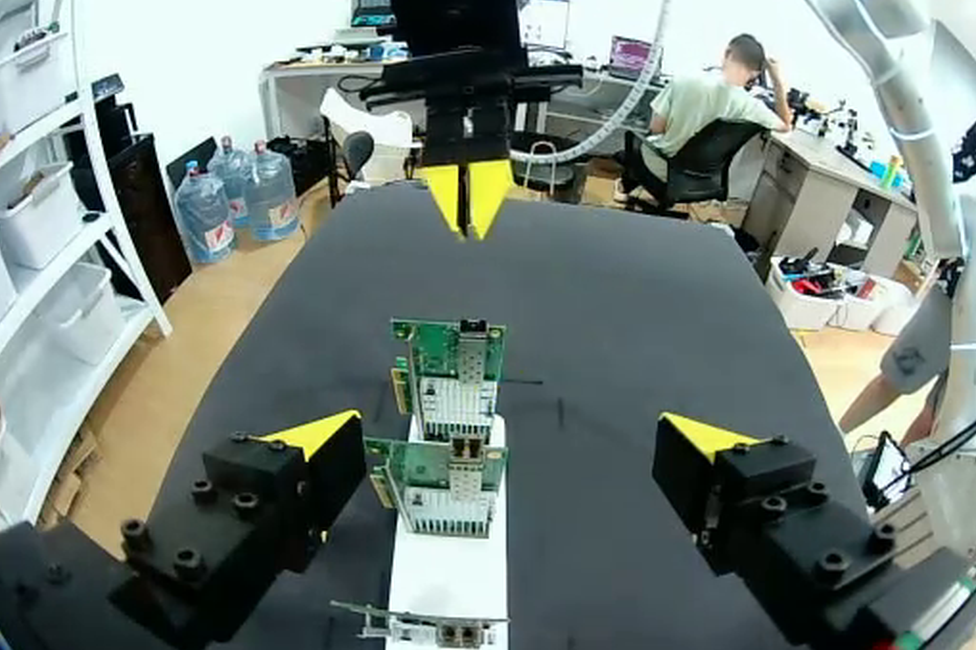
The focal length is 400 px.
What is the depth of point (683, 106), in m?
1.489
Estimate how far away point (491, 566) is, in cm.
22.8
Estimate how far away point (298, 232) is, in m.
1.873
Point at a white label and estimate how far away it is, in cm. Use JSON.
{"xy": [217, 238], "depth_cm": 158.2}
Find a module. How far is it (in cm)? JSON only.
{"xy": [447, 376], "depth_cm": 24.1}
